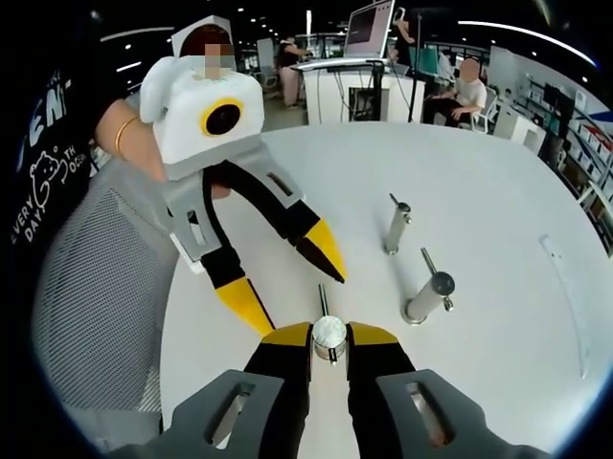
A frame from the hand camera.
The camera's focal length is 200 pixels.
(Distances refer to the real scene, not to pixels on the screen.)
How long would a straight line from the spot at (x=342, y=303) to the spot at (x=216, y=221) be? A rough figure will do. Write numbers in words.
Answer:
thirteen centimetres
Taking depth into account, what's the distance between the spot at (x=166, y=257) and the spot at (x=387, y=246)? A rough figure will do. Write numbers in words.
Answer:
thirty centimetres
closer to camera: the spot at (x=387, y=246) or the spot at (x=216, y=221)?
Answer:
the spot at (x=216, y=221)
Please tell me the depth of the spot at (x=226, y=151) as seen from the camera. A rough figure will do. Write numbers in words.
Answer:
twelve centimetres
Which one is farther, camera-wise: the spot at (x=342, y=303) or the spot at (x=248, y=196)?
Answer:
the spot at (x=342, y=303)
